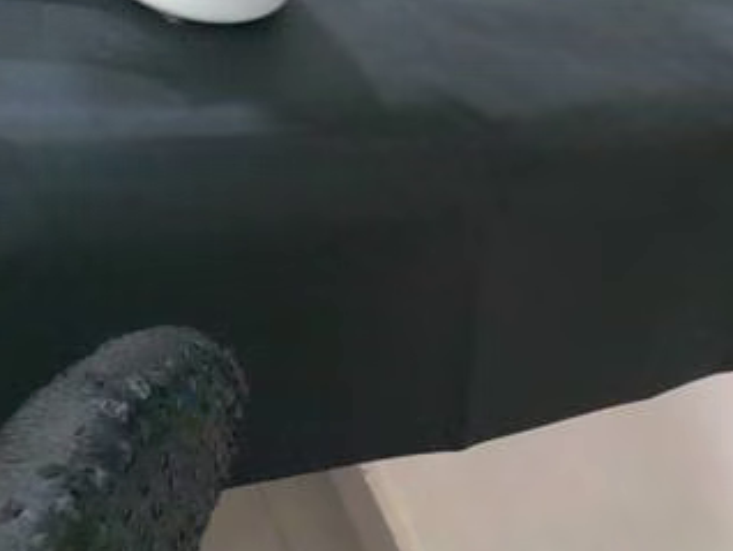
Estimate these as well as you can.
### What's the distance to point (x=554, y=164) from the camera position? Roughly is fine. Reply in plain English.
The depth is 12 inches.

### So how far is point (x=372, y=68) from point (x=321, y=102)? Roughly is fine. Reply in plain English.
Best guess: 1 inch.

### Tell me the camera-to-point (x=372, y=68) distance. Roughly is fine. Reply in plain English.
Around 11 inches.

